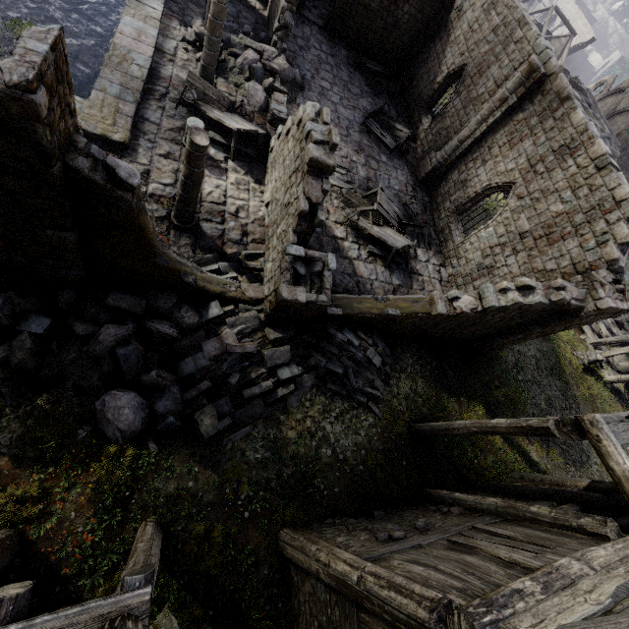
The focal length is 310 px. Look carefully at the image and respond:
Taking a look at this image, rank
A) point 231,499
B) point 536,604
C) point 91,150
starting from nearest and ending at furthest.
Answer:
1. point 536,604
2. point 91,150
3. point 231,499

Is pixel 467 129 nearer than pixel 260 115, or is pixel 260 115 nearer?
pixel 260 115

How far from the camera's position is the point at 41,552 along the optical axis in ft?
18.6

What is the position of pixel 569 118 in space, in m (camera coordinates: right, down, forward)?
(9.53, -7.33, 11.76)

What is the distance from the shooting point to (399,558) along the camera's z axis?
18.5ft

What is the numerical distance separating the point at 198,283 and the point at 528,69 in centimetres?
1560

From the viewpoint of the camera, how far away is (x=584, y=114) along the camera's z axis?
11672mm

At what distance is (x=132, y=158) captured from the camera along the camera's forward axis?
10.3 meters

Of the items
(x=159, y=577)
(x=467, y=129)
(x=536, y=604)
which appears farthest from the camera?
(x=467, y=129)

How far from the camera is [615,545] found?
17.9 ft

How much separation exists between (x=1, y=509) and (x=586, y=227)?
17102 mm

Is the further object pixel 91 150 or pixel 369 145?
pixel 369 145

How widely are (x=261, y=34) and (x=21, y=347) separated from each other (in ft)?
55.5

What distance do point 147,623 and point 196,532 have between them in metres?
4.29

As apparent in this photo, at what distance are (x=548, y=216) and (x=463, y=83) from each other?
9764mm

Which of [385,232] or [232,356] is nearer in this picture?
[232,356]

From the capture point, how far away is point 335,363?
10.2m

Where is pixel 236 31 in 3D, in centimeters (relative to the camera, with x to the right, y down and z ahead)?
(-371, -1343, 1495)

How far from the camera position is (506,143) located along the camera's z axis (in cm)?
1394

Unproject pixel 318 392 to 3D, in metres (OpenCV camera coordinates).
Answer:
(0.14, 2.46, 9.92)

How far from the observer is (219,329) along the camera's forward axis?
8461 mm

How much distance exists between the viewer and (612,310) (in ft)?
32.7

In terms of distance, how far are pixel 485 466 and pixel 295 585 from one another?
827 centimetres
